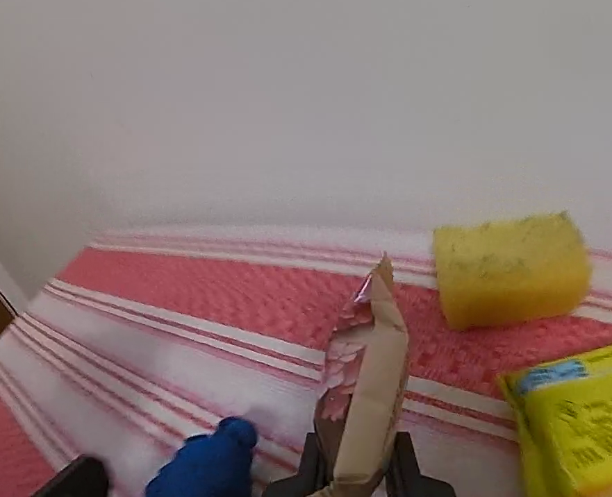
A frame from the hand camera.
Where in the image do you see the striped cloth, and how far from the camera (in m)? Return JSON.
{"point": [223, 301], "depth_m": 0.270}
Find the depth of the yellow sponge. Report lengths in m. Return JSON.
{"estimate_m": 0.177}
